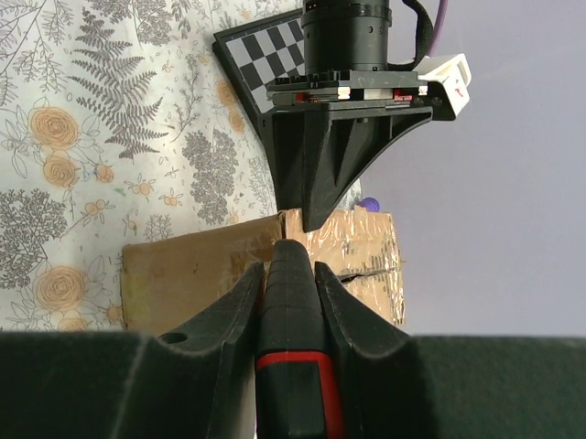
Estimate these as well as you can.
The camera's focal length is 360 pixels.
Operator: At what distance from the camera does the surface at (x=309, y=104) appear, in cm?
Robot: Around 21.6 centimeters
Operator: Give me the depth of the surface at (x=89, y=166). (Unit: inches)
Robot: Around 13.6 inches
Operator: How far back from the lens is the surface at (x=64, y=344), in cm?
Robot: Around 3.3 centimeters
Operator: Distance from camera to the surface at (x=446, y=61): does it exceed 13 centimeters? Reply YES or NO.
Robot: YES
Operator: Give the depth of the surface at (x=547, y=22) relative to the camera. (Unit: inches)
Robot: Around 23.8 inches
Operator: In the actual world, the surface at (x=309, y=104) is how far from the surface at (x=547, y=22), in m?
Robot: Around 0.634 meters
